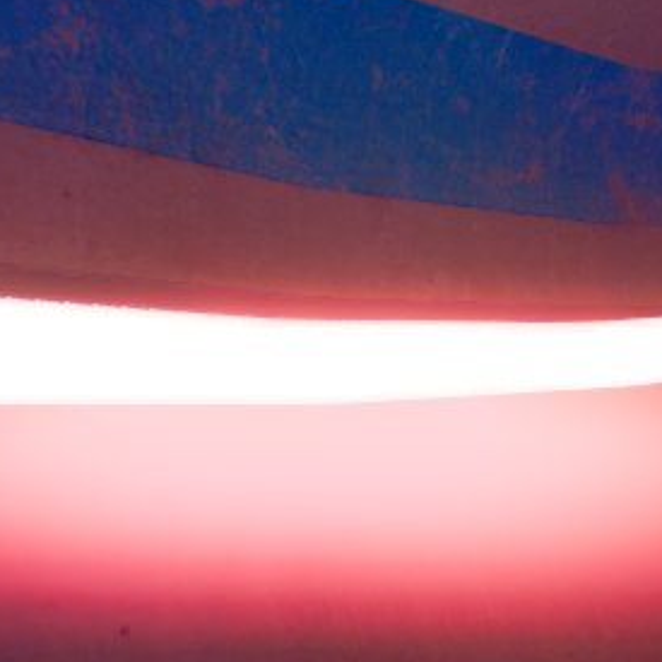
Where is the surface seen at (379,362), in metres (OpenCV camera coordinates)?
(0.41, 0.30, 6.80)

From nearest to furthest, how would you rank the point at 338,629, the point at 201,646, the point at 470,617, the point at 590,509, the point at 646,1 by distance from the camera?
the point at 201,646
the point at 338,629
the point at 470,617
the point at 590,509
the point at 646,1

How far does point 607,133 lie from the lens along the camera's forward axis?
8.27 meters

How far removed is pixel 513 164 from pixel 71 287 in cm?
444

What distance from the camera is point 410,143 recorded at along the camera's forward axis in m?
6.74

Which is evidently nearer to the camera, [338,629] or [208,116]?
[338,629]

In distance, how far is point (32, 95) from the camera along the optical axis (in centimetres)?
471

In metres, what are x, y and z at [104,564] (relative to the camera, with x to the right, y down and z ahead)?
(-1.24, 1.29, 4.05)

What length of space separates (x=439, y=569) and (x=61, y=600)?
2.75 metres

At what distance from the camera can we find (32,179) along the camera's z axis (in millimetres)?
4627

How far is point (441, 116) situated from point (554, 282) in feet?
6.48

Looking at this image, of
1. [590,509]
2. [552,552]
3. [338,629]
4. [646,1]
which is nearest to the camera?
[338,629]

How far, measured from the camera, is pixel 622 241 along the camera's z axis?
8.41 m

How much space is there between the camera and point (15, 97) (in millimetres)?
4635

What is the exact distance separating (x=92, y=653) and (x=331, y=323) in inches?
140

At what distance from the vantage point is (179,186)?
5.32m

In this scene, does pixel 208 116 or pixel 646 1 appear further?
pixel 646 1

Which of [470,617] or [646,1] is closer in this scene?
[470,617]

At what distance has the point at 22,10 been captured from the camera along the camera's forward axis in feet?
15.4

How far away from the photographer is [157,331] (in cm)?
553

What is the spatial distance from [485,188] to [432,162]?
2.22 feet

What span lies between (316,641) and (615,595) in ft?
9.56

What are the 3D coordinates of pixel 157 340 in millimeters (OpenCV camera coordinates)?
(-1262, 89, 5507)
